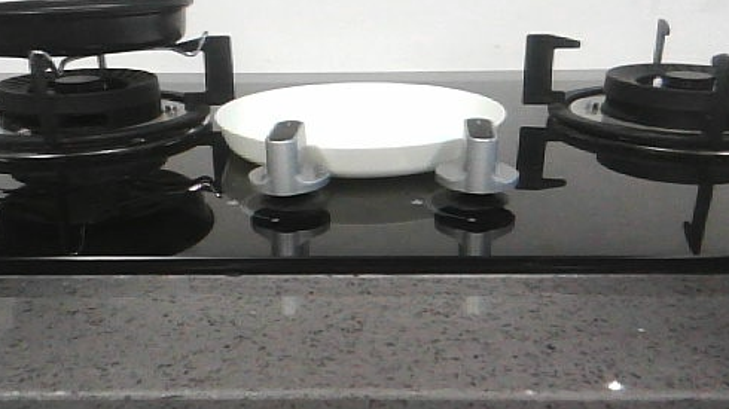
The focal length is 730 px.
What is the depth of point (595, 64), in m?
0.780
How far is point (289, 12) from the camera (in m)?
0.766
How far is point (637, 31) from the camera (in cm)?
76.7
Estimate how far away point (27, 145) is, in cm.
45.4
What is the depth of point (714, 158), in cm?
44.3
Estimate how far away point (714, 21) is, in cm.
76.2
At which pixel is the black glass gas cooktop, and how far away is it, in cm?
(600, 220), 84.4 cm
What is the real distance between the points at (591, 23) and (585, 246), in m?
0.247
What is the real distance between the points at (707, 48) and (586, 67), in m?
0.125
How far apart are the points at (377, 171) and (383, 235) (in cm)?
46.6
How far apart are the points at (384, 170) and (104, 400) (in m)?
0.209
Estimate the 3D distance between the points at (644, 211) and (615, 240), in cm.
4.5
